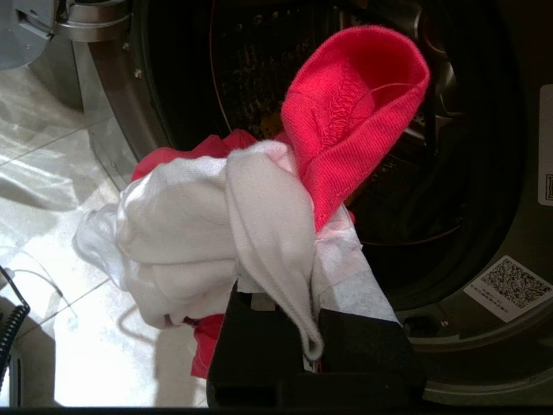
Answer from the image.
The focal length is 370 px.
Estimate how far the surface at column 343, row 163 lies from the surface at column 348, row 105 in the physical scene. Answer in mm. A rough figure will do. Write numbers in words.
=> Fifteen millimetres.
What is the depth value of the surface at column 102, row 372 in mm? A rough figure will do. Write numbers in words.
=> Seven hundred sixty-eight millimetres.
I'd like the distance from the camera to the surface at column 348, row 105. Answer in mm. A rough figure will do. Write numbers in words.
=> Eighty-nine millimetres.
Compute the depth of the surface at column 336, row 74 in camera coordinates. Answer in mm. A rough figure will do. Write numbers in words.
=> Eighty-seven millimetres.
nearer the camera? the surface at column 549, row 325 or the surface at column 343, row 163
=> The surface at column 343, row 163.
Please give distance of the surface at column 495, row 301 from the surface at column 549, row 325. Answer in mm. A rough figure will do. Write numbers in words.
=> Forty millimetres.
